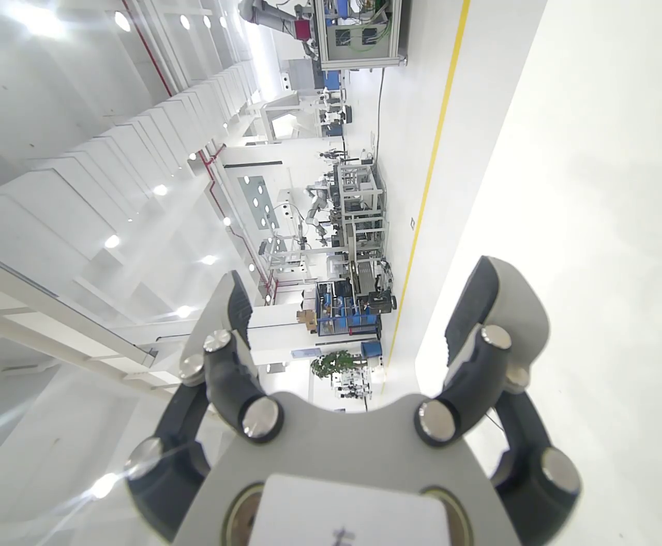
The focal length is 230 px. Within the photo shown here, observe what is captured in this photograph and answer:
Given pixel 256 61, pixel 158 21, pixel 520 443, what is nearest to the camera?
pixel 520 443

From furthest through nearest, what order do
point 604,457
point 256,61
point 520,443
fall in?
point 256,61
point 604,457
point 520,443

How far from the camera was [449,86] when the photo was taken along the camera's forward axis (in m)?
1.724

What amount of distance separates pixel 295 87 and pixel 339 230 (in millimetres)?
3949

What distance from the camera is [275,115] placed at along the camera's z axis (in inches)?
230.83

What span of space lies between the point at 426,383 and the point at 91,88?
5.096 metres

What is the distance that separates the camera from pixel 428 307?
2.514 m

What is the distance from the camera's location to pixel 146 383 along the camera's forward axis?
446.8 cm

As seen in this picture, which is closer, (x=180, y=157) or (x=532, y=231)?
(x=532, y=231)

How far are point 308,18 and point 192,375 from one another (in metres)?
3.449

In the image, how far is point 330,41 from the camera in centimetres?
235.7

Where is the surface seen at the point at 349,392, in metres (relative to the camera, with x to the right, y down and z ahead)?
(-0.029, 3.881, 6.494)

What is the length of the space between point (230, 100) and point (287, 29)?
311.2 centimetres

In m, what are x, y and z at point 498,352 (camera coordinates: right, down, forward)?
(0.045, 0.030, 0.070)

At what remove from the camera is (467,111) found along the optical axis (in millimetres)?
1516

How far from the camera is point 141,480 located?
55 millimetres

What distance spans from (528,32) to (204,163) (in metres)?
5.821

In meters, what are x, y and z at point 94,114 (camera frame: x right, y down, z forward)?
(-3.457, -1.906, 3.095)

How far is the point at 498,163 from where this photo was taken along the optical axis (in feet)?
1.053

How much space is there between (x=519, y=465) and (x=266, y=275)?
7.270 m

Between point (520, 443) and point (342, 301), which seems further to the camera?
point (342, 301)

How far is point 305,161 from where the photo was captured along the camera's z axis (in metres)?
6.126

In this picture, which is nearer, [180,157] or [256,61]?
[180,157]
